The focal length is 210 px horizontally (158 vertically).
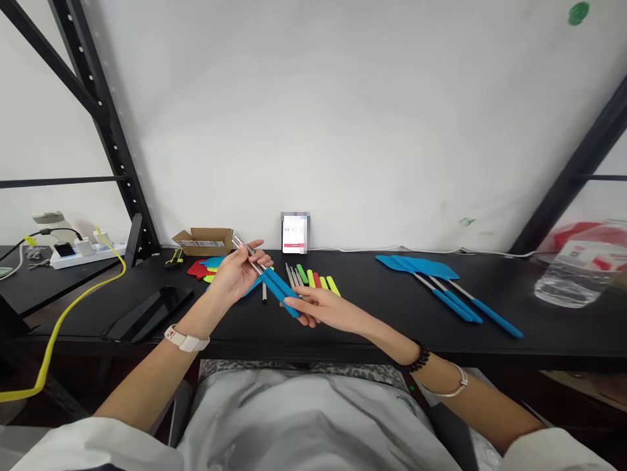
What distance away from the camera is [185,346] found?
21.6cm

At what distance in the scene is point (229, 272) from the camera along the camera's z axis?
0.872 feet

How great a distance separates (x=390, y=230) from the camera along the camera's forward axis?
2.213ft

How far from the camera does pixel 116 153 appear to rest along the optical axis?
45.8cm

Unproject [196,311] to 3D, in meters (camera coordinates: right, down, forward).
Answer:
(-0.149, 0.129, 0.244)

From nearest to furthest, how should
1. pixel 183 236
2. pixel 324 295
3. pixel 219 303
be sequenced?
pixel 219 303 → pixel 324 295 → pixel 183 236

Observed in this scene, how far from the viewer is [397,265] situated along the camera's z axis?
59.1 centimetres

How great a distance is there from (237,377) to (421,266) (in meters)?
0.538

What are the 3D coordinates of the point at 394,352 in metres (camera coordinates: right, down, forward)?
(0.092, 0.182, 0.264)

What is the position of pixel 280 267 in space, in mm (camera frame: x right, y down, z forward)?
(-91, 114, 550)

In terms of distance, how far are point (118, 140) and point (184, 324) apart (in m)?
0.598

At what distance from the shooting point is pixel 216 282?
0.850 ft

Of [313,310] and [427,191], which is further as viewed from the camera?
[427,191]

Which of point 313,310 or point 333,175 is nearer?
point 313,310

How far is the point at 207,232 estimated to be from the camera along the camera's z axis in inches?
24.42

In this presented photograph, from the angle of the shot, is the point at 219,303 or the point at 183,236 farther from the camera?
the point at 183,236

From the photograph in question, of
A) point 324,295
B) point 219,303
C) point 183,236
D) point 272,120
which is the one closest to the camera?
point 219,303

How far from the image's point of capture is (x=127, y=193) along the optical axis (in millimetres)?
512

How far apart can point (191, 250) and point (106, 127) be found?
1.458 ft

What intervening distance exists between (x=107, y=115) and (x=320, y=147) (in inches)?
20.35

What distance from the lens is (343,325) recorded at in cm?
26.5

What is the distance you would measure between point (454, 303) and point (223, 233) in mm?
604

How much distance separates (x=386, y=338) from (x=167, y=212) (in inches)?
26.55
